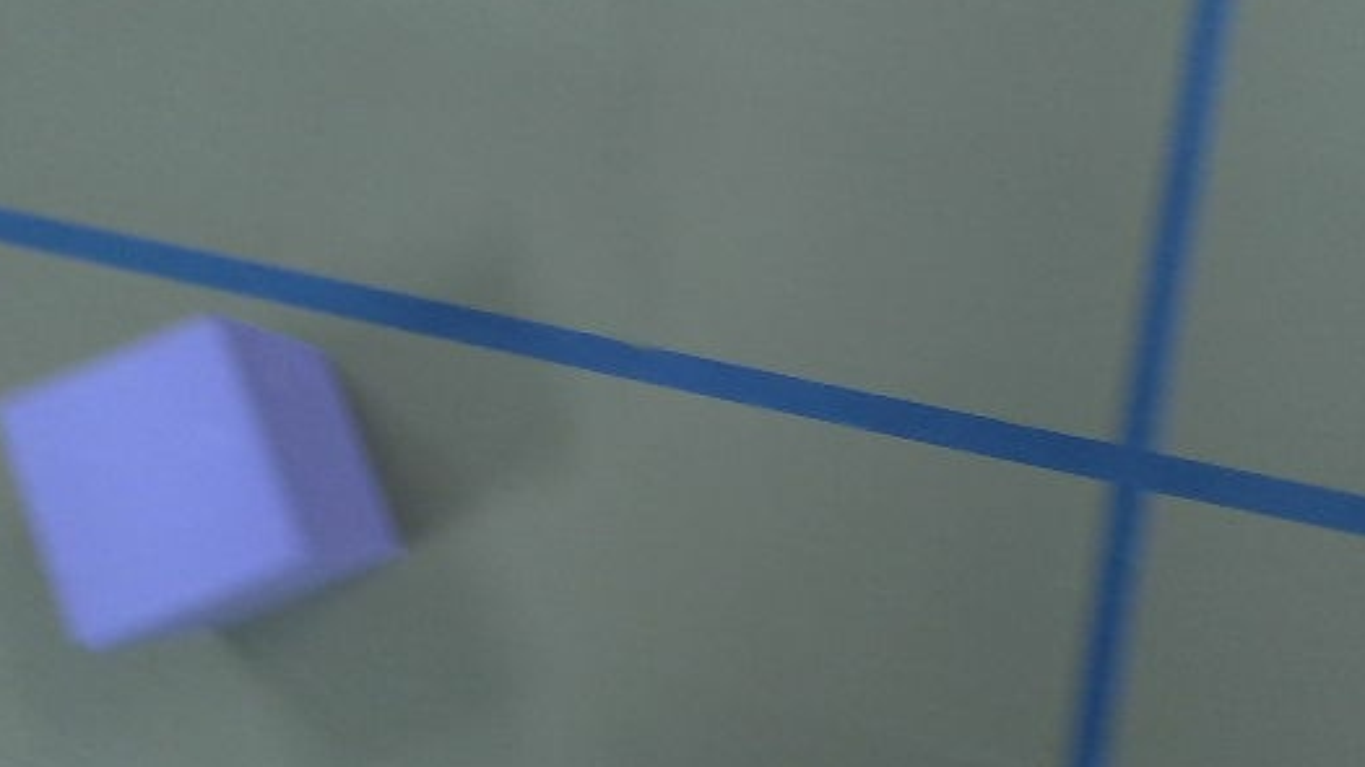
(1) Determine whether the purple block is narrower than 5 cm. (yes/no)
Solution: No
